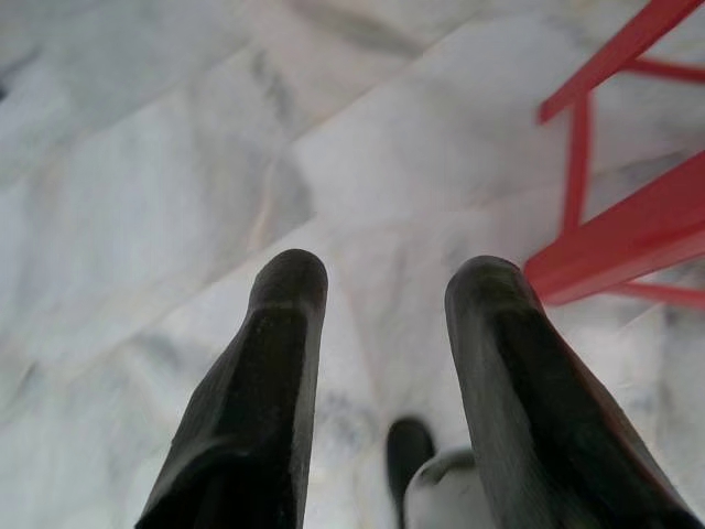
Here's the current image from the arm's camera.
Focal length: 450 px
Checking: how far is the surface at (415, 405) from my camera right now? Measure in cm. It's roughly 64.1 cm from the lens.
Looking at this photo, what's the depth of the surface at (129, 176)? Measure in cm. Its depth is about 76.6 cm.
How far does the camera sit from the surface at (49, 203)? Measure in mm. About 767 mm from the camera.
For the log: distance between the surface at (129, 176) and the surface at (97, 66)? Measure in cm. I get 23.4 cm.
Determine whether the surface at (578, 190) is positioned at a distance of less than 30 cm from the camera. No
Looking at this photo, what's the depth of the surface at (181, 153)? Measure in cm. I'd estimate 76.5 cm.
